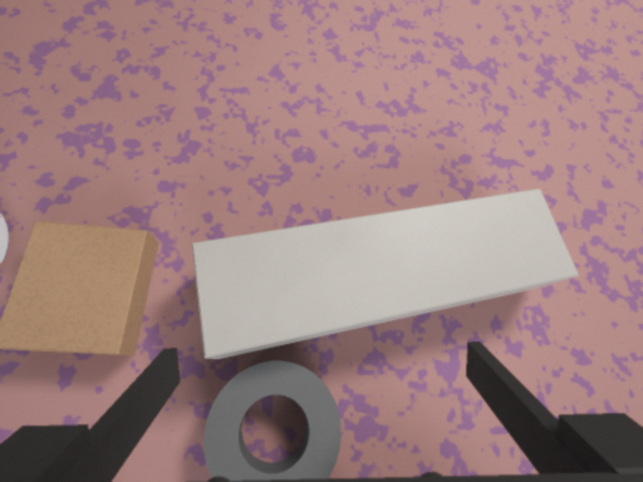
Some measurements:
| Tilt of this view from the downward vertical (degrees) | 21 |
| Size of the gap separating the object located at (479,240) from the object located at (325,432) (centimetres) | 0.7 |
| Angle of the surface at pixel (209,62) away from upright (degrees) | 90 |
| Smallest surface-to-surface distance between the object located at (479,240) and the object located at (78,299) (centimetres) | 2.8 |
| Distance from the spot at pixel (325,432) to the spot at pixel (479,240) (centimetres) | 12.1 |
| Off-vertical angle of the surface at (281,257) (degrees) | 90 |
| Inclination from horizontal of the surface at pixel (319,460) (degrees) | 0 |
